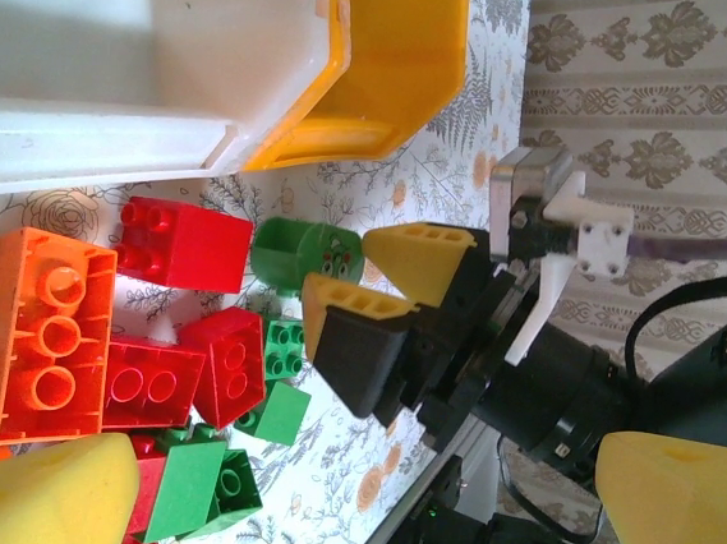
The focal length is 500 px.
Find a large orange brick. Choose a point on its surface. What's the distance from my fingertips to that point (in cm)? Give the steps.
Where the fingertips would meet: at (381, 452), depth ≈ 9.4 cm
Large orange brick: at (42, 333), depth ≈ 15.1 cm
Ahead = object depth - fingertip depth = 15.1 - 9.4 = 5.7 cm
Right of the fingertips ≈ -10.3 cm
Down from the fingertips ≈ -1.5 cm
Distance = sqrt(ahead^2 + right^2 + down^2) = sqrt(5.7^2 + (-10.3)^2 + (-1.5)^2) = 11.9 cm
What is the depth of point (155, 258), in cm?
18.0
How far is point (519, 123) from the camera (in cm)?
61.8
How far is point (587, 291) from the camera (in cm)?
67.5
